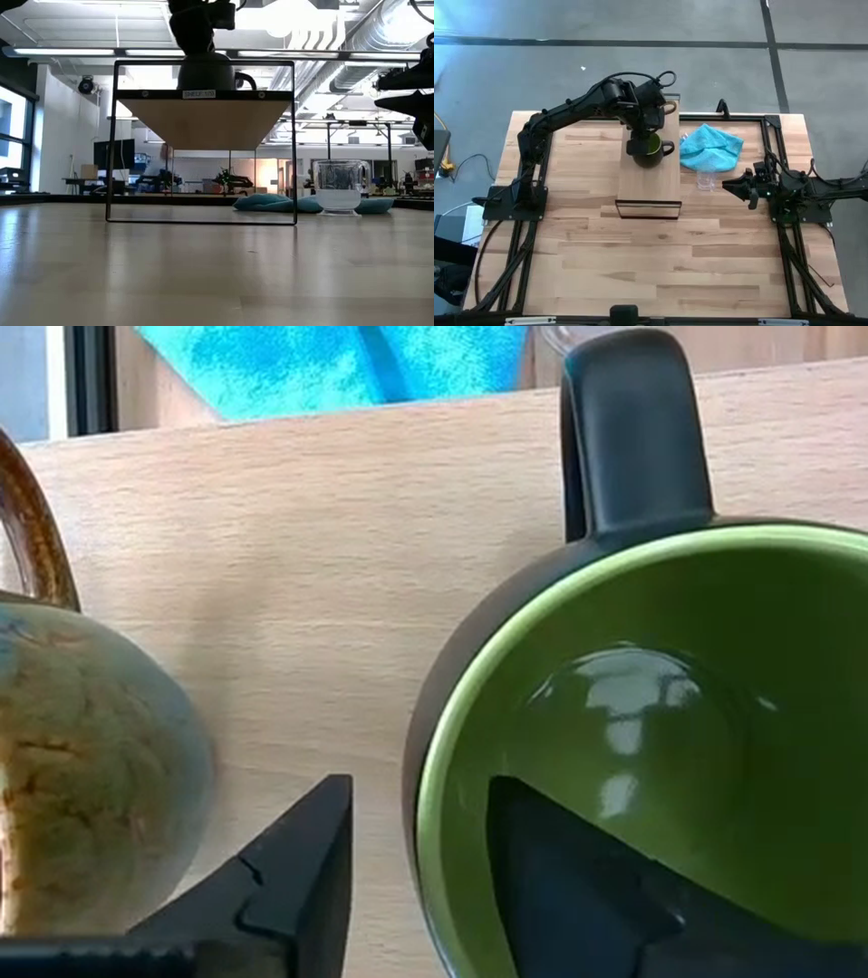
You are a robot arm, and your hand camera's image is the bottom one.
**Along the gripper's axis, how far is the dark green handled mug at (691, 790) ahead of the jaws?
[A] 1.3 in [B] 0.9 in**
[A] 1.3 in

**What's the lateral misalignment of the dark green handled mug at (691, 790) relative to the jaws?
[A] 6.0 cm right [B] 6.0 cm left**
[A] 6.0 cm right

